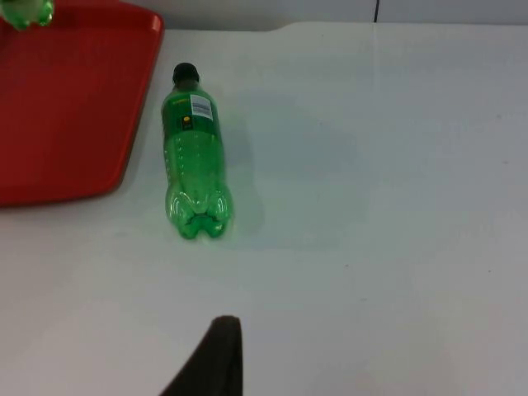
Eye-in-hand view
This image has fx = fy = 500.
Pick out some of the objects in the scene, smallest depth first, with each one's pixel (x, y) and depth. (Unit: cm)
1. green plastic bottle: [198, 197], 46.7 cm
2. red tray: [73, 89], 63.4 cm

